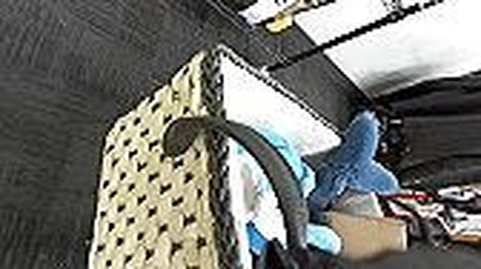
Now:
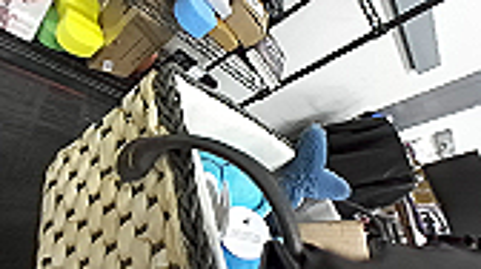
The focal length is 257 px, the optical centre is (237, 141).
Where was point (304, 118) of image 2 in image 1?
[397, 70]
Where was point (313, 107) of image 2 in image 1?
[414, 56]
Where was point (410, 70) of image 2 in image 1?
out of view
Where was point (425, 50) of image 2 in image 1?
out of view
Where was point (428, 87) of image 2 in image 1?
out of view
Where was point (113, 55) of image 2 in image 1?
out of view
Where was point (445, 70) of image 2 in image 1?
out of view
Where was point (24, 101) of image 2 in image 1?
out of view
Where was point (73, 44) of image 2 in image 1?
out of view
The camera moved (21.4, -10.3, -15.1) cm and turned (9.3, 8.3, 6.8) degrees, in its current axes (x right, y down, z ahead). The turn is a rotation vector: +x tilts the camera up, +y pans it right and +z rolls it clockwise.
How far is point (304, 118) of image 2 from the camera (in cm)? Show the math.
Same point in image 1: (397, 70)
Lens distortion: small
With the camera's turn undone = (397, 70) rotated by (-9.3, -8.3, -6.8) degrees = (339, 102)
Parallax in x = 339 - 304 = 35 px
Pixels from centre = 339 - 237 = 102 px
Depth = (focal length * move right - pixels from centre * move ahead) / parallax = (257 * 21.4 - 102 * (-15.1)) / 35 = (5499.8 - (-1540.2)) / 35 = 7040 / 35 = 201.1 cm
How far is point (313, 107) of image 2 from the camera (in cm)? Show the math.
Same point in image 1: (414, 56)
Lens distortion: small
With the camera's turn undone = (414, 56) rotated by (-9.3, -8.3, -6.8) degrees = (351, 89)
Parallax in x = 351 - 313 = 38 px
Pixels from centre = 351 - 237 = 114 px
Depth = (focal length * move right - pixels from centre * move ahead) / parallax = (257 * 21.4 - 114 * (-15.1)) / 38 = (5499.8 - (-1721.4)) / 38 = 7221.2 / 38 = 190.0 cm
